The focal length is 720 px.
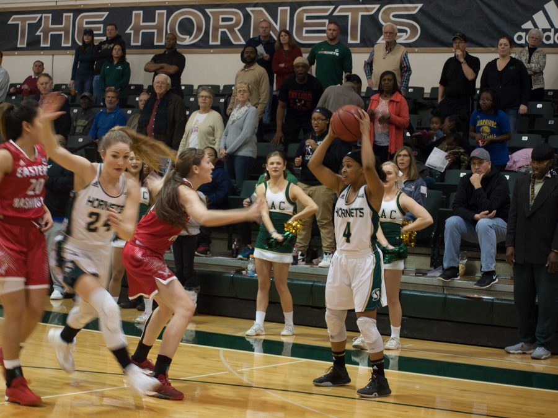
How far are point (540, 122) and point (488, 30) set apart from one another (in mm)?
2417

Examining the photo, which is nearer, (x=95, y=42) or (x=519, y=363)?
(x=519, y=363)

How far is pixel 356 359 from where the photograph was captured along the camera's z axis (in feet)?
21.4

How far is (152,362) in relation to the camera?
587cm

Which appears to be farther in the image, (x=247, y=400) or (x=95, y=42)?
(x=95, y=42)

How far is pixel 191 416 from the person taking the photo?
14.2 ft

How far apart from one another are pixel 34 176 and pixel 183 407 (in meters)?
1.73

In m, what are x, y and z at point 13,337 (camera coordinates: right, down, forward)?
(-1.61, 0.78, 4.39)

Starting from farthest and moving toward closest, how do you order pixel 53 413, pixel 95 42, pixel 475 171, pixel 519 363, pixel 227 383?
pixel 95 42 > pixel 475 171 > pixel 519 363 > pixel 227 383 > pixel 53 413

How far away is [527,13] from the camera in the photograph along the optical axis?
11.8 m

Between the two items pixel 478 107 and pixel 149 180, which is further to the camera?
pixel 478 107

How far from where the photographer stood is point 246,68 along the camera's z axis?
1095 centimetres

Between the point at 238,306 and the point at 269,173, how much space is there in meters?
1.78

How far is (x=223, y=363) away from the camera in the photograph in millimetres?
6012

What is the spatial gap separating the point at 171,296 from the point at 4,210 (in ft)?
3.89

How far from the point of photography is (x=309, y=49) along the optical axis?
43.9 feet

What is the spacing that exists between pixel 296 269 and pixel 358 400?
3702 mm

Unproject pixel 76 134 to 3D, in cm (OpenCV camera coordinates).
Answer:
(-342, -127, 1221)

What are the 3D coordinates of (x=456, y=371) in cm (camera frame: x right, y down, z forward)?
(151, 138, 614)

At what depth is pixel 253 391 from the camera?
16.6 ft

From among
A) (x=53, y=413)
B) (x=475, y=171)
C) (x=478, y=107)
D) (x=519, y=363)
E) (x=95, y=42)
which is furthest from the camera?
(x=95, y=42)

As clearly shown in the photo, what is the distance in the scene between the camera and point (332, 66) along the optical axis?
10.9 m

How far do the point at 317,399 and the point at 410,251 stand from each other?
405 centimetres
